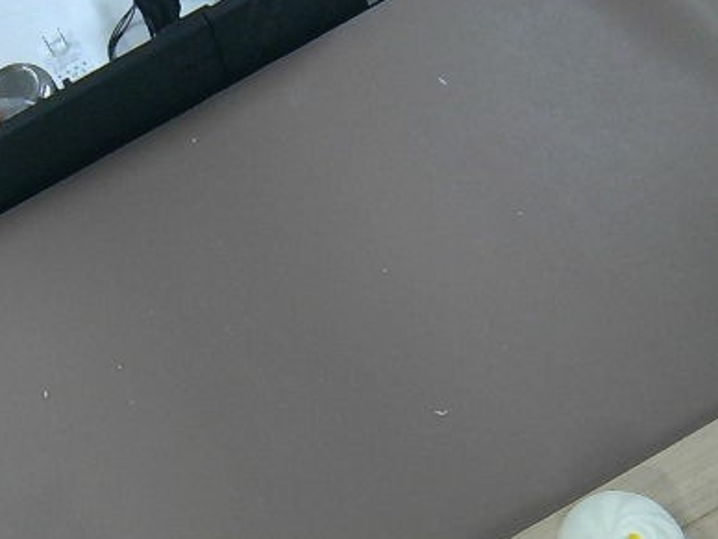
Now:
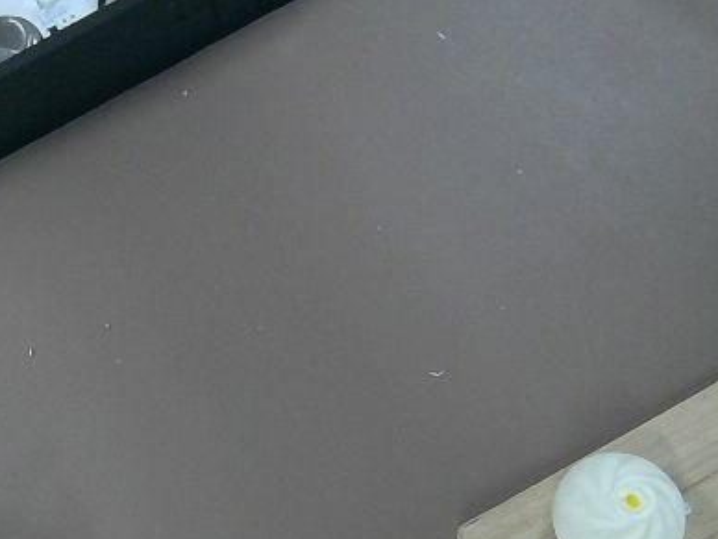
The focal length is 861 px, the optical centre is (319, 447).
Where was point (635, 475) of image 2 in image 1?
[637, 514]
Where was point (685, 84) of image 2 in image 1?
[681, 126]
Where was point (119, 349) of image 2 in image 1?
[132, 390]
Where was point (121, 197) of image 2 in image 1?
[132, 241]
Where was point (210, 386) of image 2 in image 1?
[220, 426]
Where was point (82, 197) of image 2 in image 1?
[95, 242]
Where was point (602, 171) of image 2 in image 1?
[601, 212]
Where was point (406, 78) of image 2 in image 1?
[408, 123]
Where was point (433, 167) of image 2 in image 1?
[436, 210]
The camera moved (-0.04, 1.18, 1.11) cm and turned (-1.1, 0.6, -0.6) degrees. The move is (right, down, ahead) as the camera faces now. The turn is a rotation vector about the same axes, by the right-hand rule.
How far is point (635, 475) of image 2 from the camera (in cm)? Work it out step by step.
Same point in image 1: (637, 514)
Lens distortion: small
Corrected for the turn = (637, 514) rotated by (1.1, -0.6, 0.6) degrees = (626, 500)
Disparity in y = 500 - 475 = 25 px
Pixels from centre = 500 - 447 = 53 px
Depth = (focal length * move down - pixels from centre * move ahead) / disparity = (861 * 1.18 - 53 * 1.11) / 25 = (1015.98 - 58.83) / 25 = 957.15 / 25 = 38.3 cm
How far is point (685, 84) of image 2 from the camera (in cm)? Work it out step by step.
Same point in image 1: (681, 126)
Lens distortion: small
Corrected for the turn = (681, 126) rotated by (1.1, -0.6, 0.6) degrees = (676, 112)
Disparity in y = 112 - 84 = 28 px
Pixels from centre = 112 - 447 = -335 px
Depth = (focal length * move down - pixels from centre * move ahead) / disparity = (861 * 1.18 - (-335) * 1.11) / 28 = (1015.98 - (-371.85)) / 28 = 1387.83 / 28 = 49.6 cm
